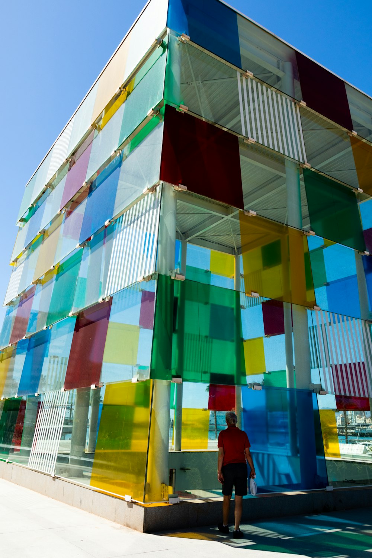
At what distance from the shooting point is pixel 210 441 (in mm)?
13734

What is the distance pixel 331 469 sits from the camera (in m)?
8.18

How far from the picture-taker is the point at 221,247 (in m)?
14.1

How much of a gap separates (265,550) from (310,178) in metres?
8.05

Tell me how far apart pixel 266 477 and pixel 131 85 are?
890 centimetres

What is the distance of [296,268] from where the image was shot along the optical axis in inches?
367

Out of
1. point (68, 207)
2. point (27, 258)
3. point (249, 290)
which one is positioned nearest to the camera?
point (249, 290)

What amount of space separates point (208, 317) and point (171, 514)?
321cm

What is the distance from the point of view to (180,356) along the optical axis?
712 cm

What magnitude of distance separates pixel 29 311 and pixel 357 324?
10.0 meters

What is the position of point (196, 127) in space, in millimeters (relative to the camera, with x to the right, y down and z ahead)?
(209, -3096, 8594)

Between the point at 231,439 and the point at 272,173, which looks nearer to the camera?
the point at 231,439

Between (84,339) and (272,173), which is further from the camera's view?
(272,173)

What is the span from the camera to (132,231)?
8406 millimetres

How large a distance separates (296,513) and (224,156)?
6.95m

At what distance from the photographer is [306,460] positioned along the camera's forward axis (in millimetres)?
7930

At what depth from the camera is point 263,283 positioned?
28.9 ft

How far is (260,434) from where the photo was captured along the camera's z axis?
7.52m

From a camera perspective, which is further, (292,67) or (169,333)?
(292,67)

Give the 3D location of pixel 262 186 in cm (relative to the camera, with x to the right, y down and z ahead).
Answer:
(251, -305, 1390)

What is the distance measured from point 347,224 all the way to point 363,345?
3.06m

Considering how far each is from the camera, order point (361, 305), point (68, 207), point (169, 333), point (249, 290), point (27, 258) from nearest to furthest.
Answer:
point (169, 333)
point (249, 290)
point (361, 305)
point (68, 207)
point (27, 258)

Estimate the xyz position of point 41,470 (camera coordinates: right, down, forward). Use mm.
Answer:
(-3364, 4464, 9797)
